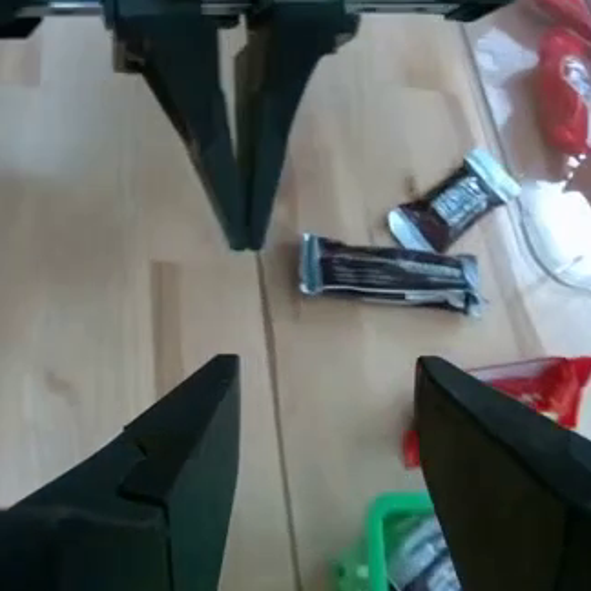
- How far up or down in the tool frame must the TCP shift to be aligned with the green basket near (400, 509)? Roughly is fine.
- 6 centimeters down
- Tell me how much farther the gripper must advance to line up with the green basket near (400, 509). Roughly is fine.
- ~4 centimeters
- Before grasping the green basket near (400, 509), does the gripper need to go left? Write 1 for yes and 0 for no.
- 0
